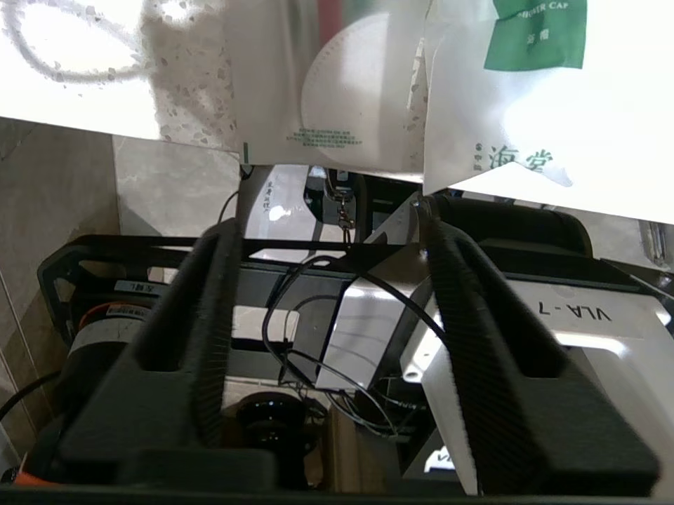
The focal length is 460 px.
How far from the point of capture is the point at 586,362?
34.8cm

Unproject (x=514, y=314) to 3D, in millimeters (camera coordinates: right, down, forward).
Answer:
(40, 14, 106)

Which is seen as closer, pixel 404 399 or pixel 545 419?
pixel 545 419

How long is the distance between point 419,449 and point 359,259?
220 millimetres

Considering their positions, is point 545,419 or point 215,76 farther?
point 215,76

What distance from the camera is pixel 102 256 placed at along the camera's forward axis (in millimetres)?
300

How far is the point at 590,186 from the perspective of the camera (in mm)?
212

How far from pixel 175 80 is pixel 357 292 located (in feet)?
0.674

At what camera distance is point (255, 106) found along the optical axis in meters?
0.177

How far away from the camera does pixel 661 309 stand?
0.391 m

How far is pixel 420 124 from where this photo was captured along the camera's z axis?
0.633 ft

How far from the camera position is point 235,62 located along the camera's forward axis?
165mm

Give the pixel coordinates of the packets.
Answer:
(500, 104)

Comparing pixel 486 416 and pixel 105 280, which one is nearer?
pixel 486 416

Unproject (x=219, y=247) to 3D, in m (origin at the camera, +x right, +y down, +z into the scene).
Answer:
(-0.032, -0.001, 0.120)

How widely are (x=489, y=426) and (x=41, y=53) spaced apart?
0.181 metres

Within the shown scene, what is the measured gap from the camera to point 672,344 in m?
0.357

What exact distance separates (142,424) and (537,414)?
0.220 ft
